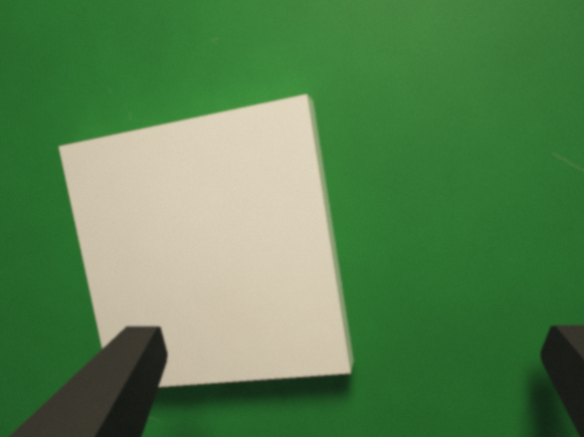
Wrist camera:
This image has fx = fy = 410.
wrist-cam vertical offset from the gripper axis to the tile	Up by 1.3 centimetres
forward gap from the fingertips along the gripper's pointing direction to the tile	2.7 centimetres
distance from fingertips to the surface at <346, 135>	5.8 centimetres
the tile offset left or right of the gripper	Left by 4.0 centimetres
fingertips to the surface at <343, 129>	5.9 centimetres
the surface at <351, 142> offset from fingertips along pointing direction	4.0 centimetres
